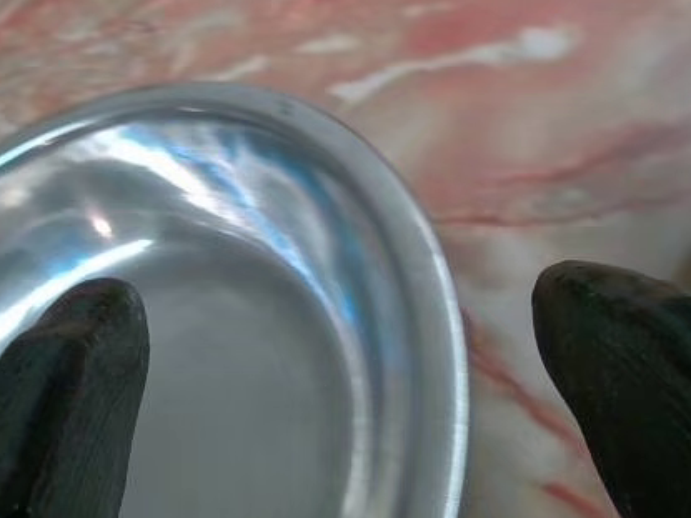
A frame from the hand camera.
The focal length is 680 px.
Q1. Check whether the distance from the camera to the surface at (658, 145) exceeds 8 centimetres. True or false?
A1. True.

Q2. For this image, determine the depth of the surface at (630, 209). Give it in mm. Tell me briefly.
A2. Measured from the camera, the surface at (630, 209) is 166 millimetres away.

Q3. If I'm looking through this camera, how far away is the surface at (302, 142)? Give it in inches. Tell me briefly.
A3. Measured from the camera, the surface at (302, 142) is 6 inches away.

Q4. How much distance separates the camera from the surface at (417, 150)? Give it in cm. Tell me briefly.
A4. The depth of the surface at (417, 150) is 20 centimetres.

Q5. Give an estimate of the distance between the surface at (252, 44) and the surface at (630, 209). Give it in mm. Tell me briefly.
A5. The surface at (252, 44) and the surface at (630, 209) sit about 149 millimetres from each other.

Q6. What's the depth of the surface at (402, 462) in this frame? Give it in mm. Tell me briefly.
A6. The surface at (402, 462) sits 115 millimetres from the camera.

